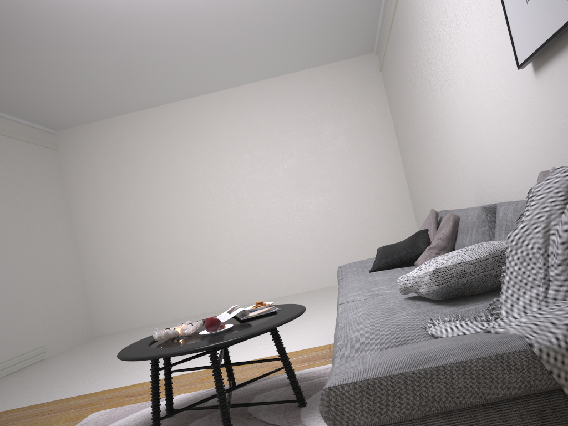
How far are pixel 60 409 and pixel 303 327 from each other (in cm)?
201

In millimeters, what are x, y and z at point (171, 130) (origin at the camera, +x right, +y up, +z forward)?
(-2002, 1266, 7453)

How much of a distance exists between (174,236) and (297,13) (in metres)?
3.74

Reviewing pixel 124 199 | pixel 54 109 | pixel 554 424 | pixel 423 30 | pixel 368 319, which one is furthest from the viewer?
pixel 124 199

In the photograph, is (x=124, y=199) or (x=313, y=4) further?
(x=124, y=199)

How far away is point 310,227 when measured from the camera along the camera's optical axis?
23.8ft

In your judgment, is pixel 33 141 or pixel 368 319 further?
pixel 33 141

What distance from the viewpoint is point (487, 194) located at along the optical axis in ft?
11.4

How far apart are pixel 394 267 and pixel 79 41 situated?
3.95 metres

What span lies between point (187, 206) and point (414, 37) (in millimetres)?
4236

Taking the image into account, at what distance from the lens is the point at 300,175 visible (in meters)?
7.28

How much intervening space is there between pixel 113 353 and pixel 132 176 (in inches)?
118

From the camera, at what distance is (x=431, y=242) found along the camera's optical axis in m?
3.04

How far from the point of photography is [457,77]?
3.56 m

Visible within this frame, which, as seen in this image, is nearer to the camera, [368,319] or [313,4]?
[368,319]

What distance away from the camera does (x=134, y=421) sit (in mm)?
2666

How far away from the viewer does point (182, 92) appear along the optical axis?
7134mm

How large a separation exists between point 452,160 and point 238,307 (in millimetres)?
2437

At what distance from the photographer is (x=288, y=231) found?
23.8 feet

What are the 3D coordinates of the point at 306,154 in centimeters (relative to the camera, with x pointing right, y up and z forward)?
(4, 87, 728)

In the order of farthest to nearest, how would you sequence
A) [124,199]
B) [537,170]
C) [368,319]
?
[124,199], [537,170], [368,319]

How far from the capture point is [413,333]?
1432mm

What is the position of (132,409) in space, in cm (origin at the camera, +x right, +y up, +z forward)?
(-102, -116, 292)
